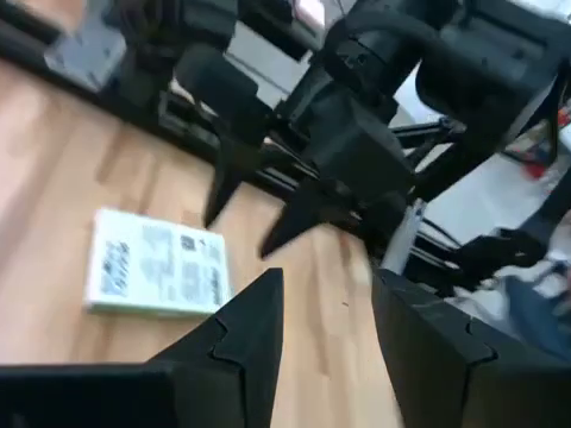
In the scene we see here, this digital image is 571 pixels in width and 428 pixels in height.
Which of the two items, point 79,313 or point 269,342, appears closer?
point 269,342

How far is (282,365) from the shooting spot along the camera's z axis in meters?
0.355

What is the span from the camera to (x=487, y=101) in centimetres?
21.1

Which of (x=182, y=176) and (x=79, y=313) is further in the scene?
(x=182, y=176)

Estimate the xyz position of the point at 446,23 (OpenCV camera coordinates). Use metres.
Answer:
(0.094, -0.111, 0.222)

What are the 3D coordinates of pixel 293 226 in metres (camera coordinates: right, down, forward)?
(0.006, 0.009, 0.285)

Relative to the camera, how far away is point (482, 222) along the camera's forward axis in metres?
3.516

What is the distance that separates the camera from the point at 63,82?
1.269 feet

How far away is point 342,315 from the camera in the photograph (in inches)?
17.54

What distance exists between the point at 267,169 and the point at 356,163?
0.300 meters

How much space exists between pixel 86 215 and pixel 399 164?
26.0 centimetres

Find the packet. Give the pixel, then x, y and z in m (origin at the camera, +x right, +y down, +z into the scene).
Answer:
(155, 266), at (-0.107, 0.044, 0.319)

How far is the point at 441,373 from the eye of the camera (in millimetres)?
65

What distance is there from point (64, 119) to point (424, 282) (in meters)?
0.557

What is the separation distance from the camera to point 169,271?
0.324 m

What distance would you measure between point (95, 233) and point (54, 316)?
0.070 metres

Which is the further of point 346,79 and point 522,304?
point 522,304

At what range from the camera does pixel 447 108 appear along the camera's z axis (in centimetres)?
23.0
